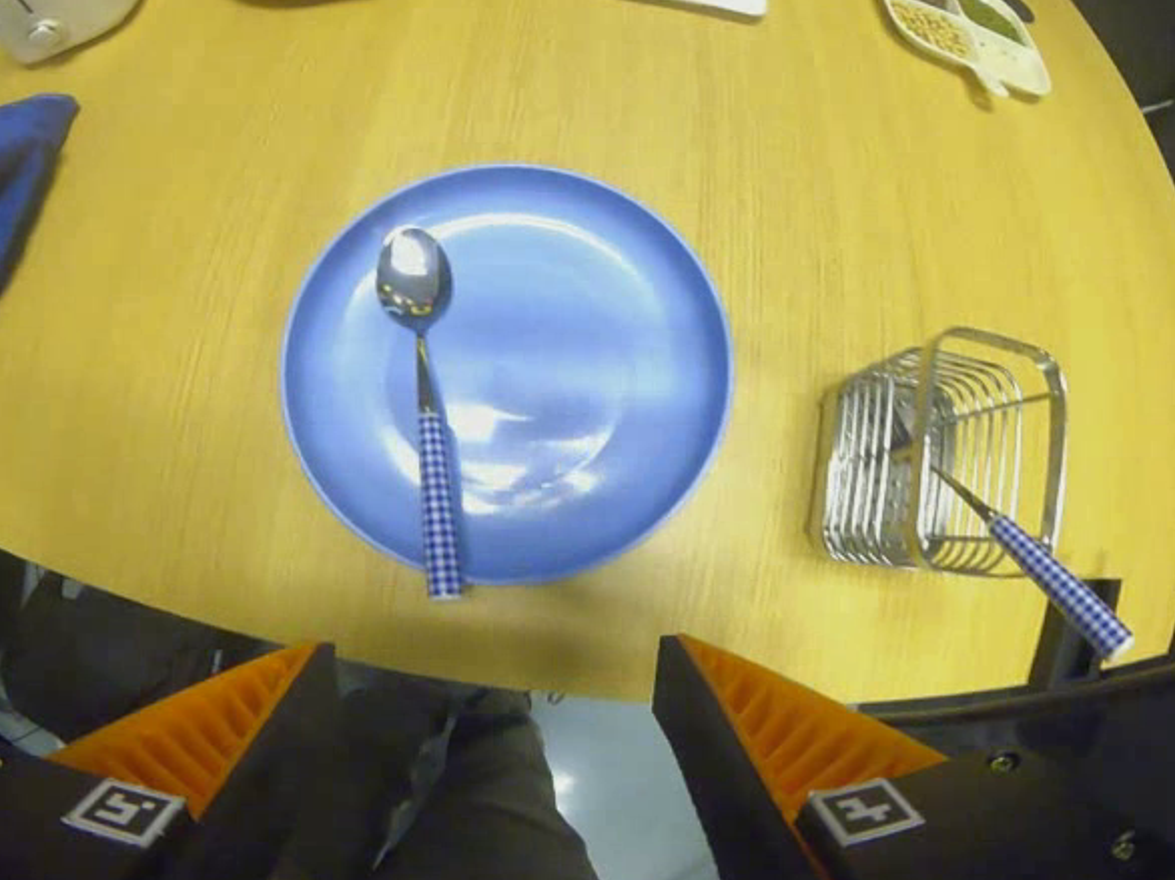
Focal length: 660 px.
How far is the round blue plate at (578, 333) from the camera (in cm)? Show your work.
Real size ≈ 20.3 cm
Edges: (281, 373), (730, 373)
Size in the image = 730 - 281 = 449 px
Distance = focal length * real size / size in the image = 660 * 20.3 / 449 = 29.8 cm
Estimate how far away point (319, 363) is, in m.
0.296
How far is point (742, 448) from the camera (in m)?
0.303
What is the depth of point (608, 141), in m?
0.340
